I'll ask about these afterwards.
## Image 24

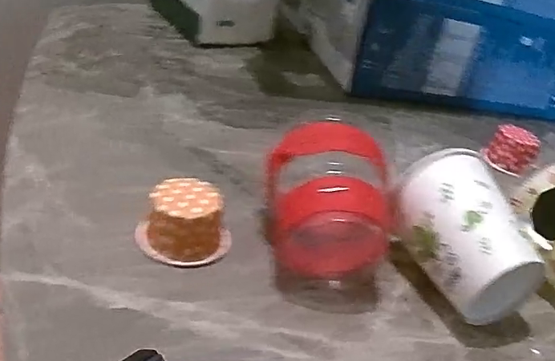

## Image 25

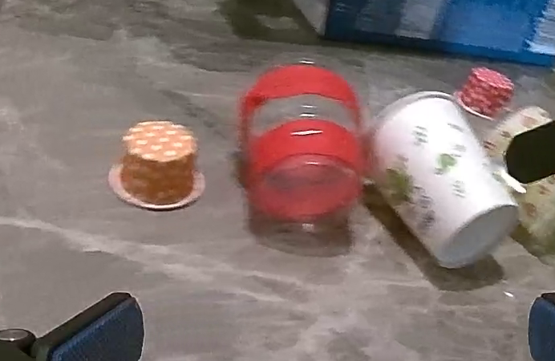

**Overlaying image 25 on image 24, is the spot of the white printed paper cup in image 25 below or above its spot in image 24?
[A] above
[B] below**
A

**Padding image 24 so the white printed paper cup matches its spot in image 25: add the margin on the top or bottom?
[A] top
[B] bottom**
B

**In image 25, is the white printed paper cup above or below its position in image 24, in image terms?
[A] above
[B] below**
A

